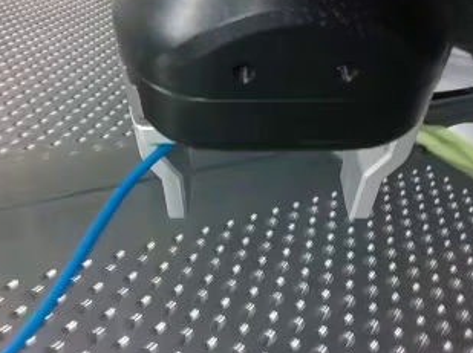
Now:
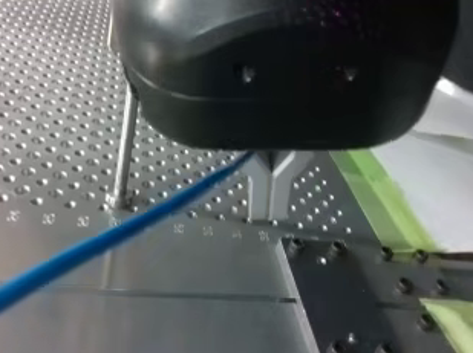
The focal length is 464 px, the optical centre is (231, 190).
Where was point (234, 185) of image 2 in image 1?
hidden
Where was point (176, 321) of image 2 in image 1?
[279, 166]
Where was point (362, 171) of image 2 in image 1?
hidden
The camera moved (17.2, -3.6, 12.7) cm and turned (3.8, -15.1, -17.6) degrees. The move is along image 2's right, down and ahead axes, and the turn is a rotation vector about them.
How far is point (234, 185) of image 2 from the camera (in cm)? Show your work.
In image 1: hidden, so can't triangulate
Depth by eye: about 36.4 cm
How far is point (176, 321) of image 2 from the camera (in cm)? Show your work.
In image 1: (279, 166)
Lens distortion: small
With the camera's turn undone = (279, 166) rotated by (-3.8, 15.1, 17.6) degrees = (408, 232)
Parallax in x = 408 - 176 = 232 px
Pixels from centre = 408 - 231 = 177 px
Depth = (focal length * move right - pixels from centre * move ahead) / parallax = (464 * 17.2 - 177 * 12.7) / 232 = (7980.8 - 2247.9) / 232 = 5732.9 / 232 = 24.7 cm
